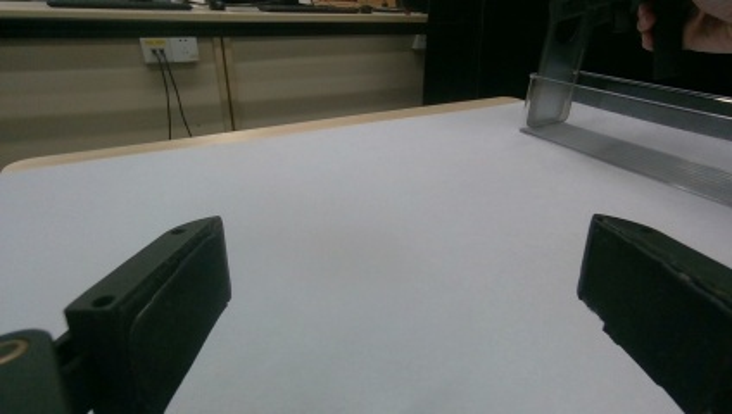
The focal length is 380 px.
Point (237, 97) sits 147.1 centimeters from the camera.
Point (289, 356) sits 18.1 centimeters from the camera.
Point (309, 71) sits 158.8 centimeters from the camera.
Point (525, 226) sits 29.2 centimeters from the camera.
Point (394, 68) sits 181.5 centimeters from the camera.
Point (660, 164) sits 40.0 centimeters from the camera.
